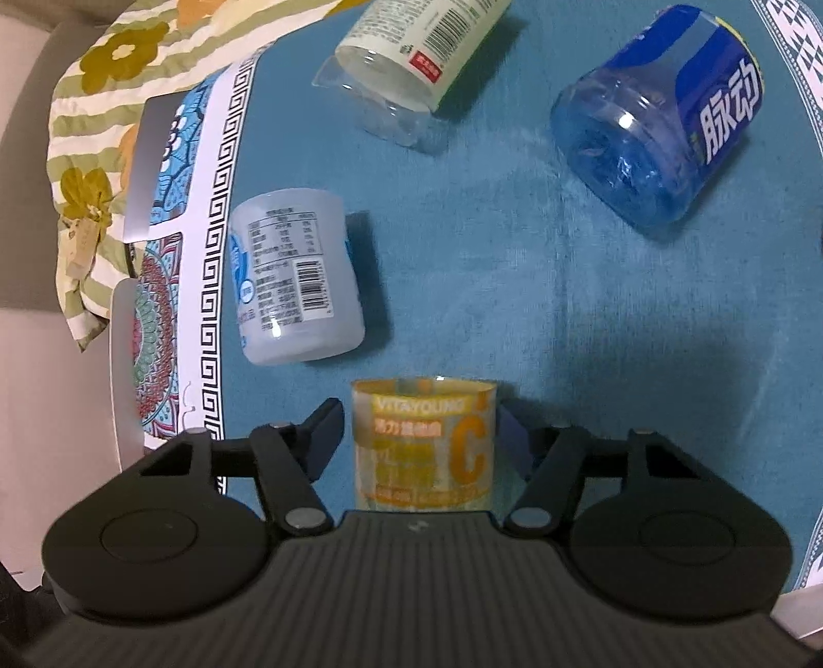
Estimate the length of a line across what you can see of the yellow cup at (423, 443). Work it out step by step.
Physical size ~ 4.6 cm
Opposite edges: (354, 444), (493, 443)
Size in pixels = sqrt((493 - 354)**2 + (444 - 443)**2) = 139 px
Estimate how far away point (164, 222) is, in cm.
29.3
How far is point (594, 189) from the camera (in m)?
0.15
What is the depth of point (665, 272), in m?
0.14
